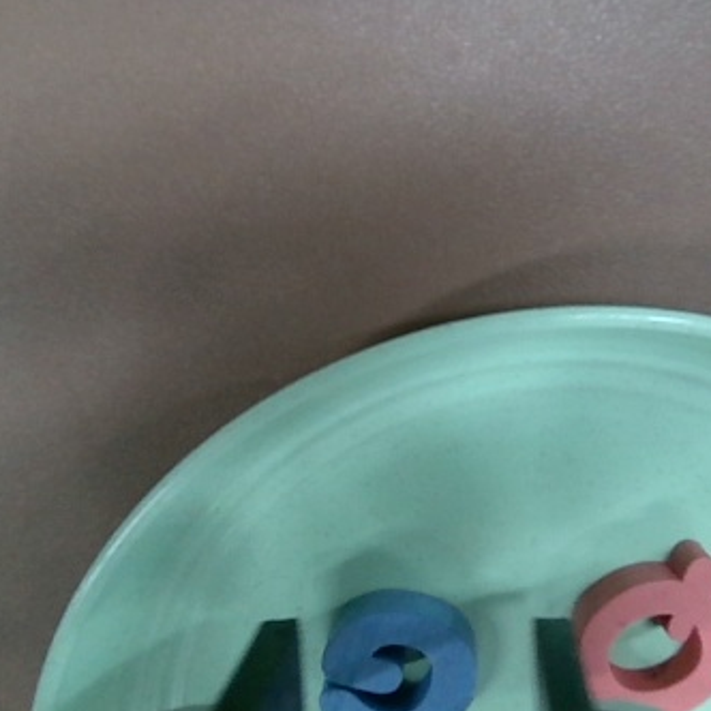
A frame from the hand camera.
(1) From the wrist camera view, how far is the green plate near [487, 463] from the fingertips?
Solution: 42 millimetres
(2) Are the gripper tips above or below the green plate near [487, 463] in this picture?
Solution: below
